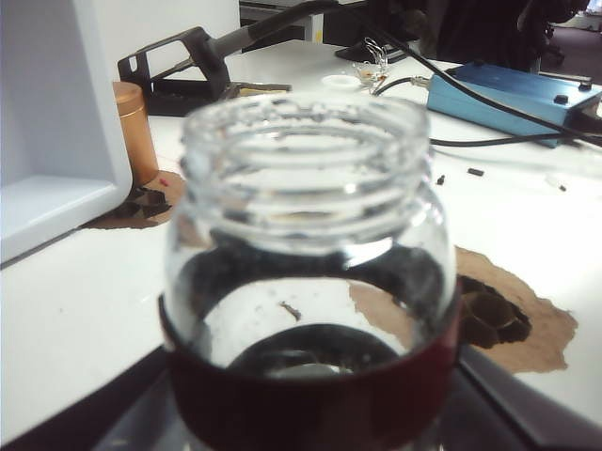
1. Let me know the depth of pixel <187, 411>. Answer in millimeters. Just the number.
85
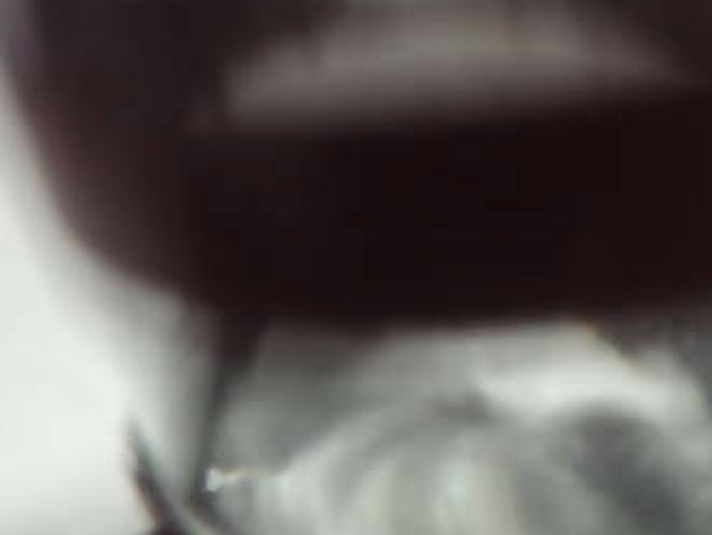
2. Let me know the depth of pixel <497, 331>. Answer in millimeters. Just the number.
174
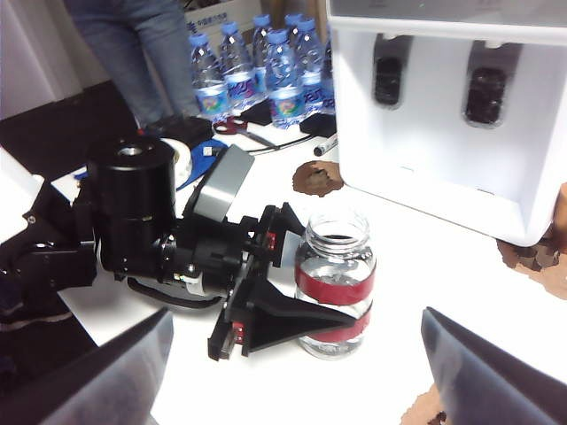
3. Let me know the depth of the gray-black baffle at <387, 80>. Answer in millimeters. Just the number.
449
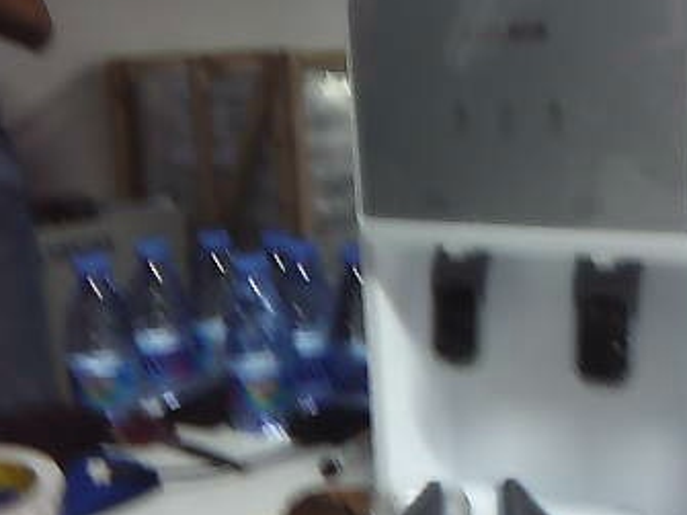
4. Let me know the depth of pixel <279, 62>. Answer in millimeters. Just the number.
2306
